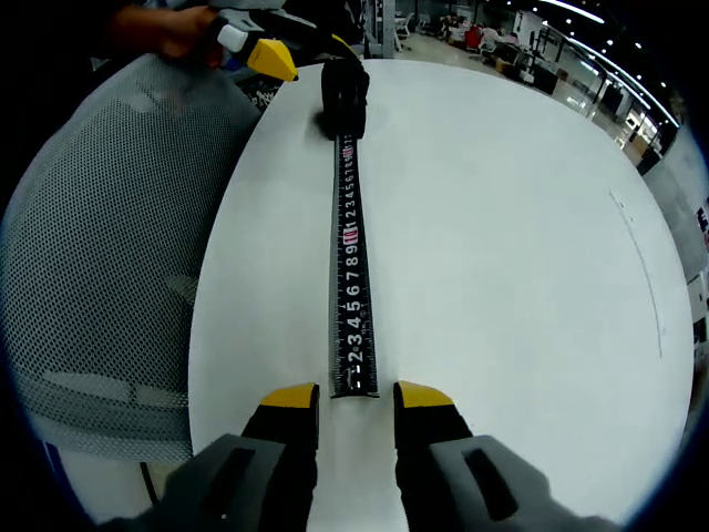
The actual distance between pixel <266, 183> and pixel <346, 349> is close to 0.171 m.
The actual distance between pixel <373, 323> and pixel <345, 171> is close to 0.131 m.
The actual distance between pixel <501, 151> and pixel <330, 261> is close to 0.245 m.
